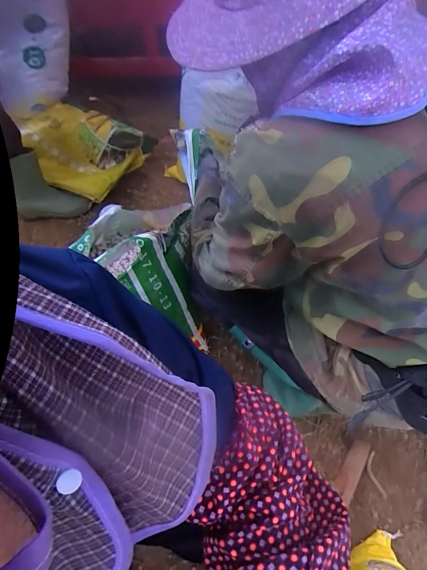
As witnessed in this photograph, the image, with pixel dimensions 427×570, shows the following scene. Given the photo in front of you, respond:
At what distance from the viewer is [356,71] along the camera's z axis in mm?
323

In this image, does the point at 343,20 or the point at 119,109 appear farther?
the point at 119,109

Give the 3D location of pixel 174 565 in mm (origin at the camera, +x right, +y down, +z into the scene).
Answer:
(-74, 526, 629)

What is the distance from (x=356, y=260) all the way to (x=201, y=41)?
0.320m

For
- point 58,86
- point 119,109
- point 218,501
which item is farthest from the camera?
point 119,109

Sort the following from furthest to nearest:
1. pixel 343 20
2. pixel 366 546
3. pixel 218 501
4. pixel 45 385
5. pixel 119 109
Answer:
pixel 119 109
pixel 366 546
pixel 343 20
pixel 218 501
pixel 45 385

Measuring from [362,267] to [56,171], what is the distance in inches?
41.04

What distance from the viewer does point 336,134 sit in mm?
336

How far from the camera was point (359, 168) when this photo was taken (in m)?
0.343

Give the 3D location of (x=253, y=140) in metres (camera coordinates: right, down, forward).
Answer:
(0.045, -0.163, 0.376)

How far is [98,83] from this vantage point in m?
1.263

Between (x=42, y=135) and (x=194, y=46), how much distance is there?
856 millimetres

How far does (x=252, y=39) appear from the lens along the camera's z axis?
346 mm

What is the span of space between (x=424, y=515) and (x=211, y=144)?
0.931 meters

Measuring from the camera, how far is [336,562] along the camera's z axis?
0.283 metres

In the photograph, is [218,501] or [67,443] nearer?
[67,443]

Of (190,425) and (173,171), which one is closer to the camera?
(190,425)

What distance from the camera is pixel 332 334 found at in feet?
1.654

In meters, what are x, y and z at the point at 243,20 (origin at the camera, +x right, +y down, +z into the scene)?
(0.031, -0.275, 0.348)

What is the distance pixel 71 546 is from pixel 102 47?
1397mm

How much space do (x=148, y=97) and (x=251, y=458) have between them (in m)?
1.307

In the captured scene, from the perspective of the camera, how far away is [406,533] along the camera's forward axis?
67.5cm

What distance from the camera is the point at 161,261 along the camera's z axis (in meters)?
0.673
